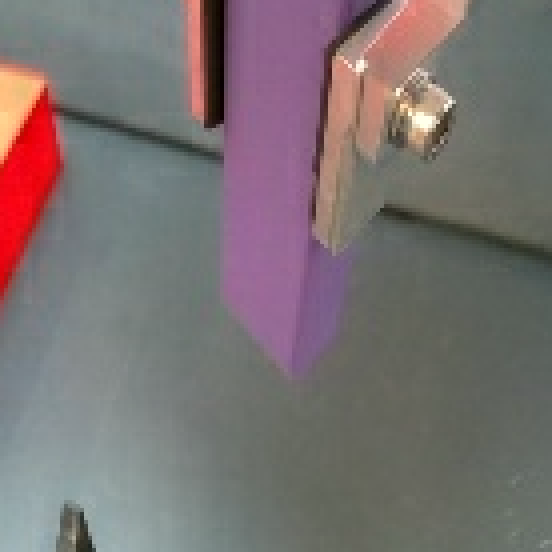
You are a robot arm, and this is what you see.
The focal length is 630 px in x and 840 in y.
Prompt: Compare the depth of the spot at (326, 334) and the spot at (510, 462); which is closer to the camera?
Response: spot at (326, 334)

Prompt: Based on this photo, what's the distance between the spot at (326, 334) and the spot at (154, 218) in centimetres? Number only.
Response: 19.9

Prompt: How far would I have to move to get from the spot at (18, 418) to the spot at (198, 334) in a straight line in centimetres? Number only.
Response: 9.4

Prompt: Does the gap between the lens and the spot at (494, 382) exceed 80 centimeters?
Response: no

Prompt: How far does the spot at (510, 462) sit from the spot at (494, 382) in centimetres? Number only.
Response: 3.4

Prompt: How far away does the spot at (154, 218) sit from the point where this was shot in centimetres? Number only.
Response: 36.7

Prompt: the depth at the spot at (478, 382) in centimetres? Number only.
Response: 32.6

